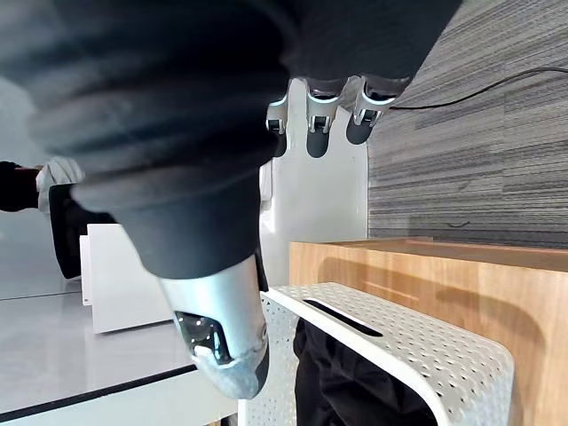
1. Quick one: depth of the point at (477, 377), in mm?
158
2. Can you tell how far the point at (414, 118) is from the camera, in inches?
28.9
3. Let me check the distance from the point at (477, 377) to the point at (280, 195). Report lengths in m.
0.556
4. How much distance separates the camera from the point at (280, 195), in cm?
67.9
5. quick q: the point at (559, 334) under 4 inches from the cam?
no
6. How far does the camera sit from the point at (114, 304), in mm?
490
